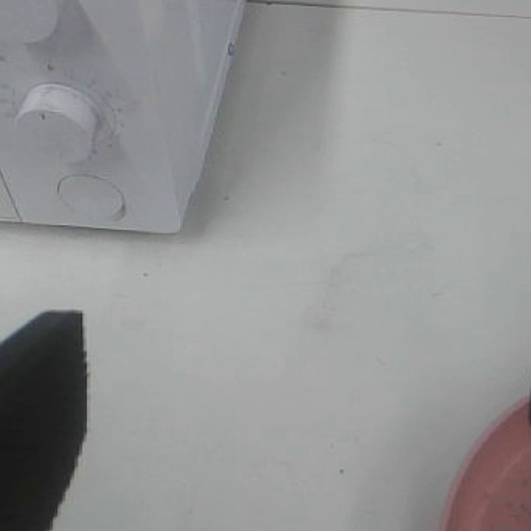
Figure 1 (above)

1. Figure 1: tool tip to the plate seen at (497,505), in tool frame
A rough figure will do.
right: 88 mm / down: 198 mm / forward: 173 mm
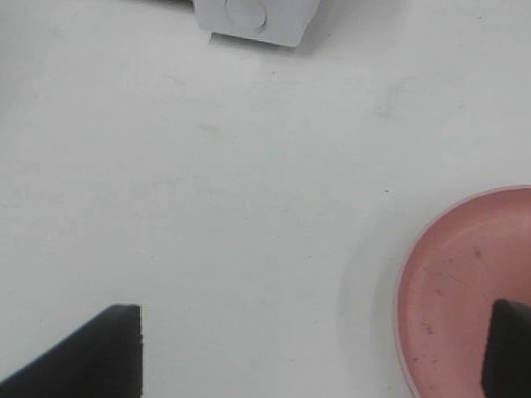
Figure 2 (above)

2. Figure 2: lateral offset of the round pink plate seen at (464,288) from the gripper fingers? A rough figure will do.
right: 104 mm
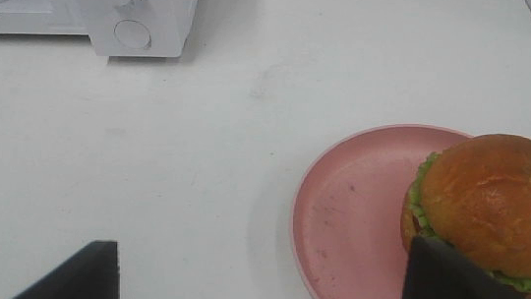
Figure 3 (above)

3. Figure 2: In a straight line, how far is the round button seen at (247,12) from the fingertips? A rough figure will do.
about 404 mm
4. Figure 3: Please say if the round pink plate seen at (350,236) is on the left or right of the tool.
right
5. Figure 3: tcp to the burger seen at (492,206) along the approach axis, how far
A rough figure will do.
about 163 mm
